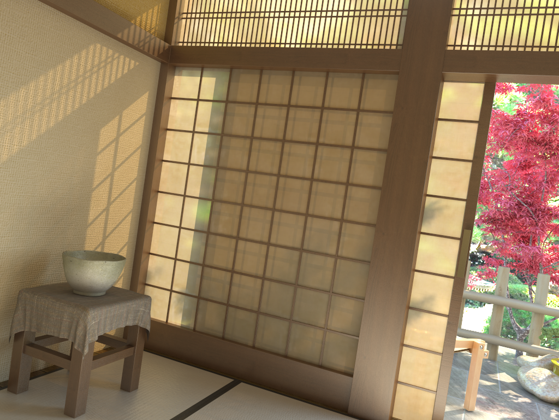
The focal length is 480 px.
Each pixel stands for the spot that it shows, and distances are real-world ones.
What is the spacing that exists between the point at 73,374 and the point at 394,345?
187cm

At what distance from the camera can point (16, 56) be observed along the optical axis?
8.76 ft

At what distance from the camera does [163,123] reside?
3808mm

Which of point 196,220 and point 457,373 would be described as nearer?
point 196,220

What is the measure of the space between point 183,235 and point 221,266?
414 millimetres

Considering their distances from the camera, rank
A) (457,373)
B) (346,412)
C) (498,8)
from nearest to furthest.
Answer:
(498,8) → (346,412) → (457,373)

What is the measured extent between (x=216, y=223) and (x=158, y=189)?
603 millimetres

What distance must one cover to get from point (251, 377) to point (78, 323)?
1.38m

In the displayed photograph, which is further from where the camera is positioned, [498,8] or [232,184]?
[232,184]

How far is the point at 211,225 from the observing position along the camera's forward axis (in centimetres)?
368

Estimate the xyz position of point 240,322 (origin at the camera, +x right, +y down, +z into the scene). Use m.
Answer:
(-0.29, 0.83, 3.55)

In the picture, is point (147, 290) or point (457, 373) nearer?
point (147, 290)

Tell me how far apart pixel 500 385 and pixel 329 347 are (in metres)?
2.19

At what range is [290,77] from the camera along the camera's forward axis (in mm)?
3460

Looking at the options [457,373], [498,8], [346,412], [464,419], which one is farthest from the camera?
[457,373]

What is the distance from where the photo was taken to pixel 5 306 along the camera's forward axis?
2.84 m

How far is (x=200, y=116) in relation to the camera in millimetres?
3743

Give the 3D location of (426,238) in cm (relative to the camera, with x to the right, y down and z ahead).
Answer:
(96, 19, 317)

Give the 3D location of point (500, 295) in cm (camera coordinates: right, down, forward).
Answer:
(243, 94, 532)

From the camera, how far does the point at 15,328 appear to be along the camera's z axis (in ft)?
8.83

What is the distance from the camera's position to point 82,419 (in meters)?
2.57

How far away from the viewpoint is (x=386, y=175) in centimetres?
308

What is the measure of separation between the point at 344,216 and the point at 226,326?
3.96ft
